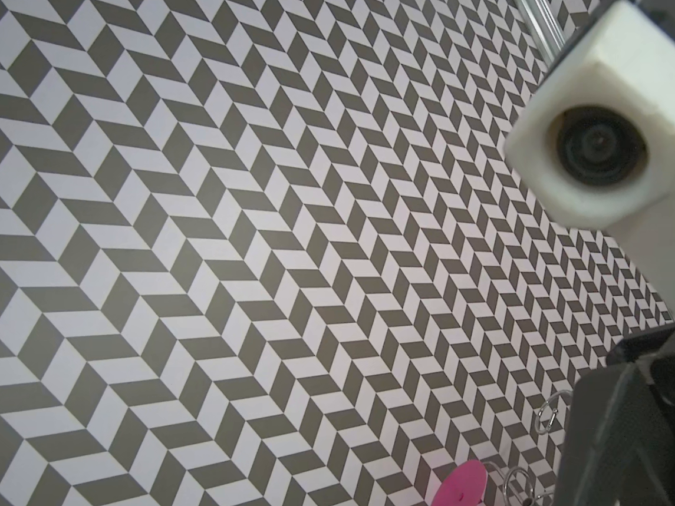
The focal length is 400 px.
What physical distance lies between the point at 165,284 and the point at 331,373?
0.505ft

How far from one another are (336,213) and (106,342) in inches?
8.22

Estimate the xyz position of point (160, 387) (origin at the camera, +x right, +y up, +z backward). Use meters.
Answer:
(-0.130, -0.098, -0.333)

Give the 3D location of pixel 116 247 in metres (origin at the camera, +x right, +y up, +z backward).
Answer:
(-0.159, 0.002, -0.344)

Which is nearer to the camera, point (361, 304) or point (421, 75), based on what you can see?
point (361, 304)

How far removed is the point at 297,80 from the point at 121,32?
0.457ft

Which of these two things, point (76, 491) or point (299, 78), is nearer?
point (76, 491)

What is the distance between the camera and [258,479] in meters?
0.341

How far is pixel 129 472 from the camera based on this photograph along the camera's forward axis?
1.040 feet

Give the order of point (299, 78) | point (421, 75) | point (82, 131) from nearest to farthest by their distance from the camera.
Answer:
point (82, 131)
point (299, 78)
point (421, 75)

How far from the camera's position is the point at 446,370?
41.7 centimetres

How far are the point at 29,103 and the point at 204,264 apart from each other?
15.3 cm

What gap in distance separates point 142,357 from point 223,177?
0.151 metres

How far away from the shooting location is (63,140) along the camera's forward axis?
13.73 inches

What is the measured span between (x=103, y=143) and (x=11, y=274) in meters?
0.106

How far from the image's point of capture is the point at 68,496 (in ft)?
1.000

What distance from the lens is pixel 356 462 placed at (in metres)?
0.368

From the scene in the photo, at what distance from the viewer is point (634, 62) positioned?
0.071 m

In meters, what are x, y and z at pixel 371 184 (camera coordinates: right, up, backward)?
(0.041, 0.068, -0.431)

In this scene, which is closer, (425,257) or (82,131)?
(82,131)

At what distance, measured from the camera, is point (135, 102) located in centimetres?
37.0

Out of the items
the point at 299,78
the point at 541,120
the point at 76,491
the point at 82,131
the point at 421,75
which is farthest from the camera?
the point at 421,75

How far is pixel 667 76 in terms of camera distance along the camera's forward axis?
0.232ft
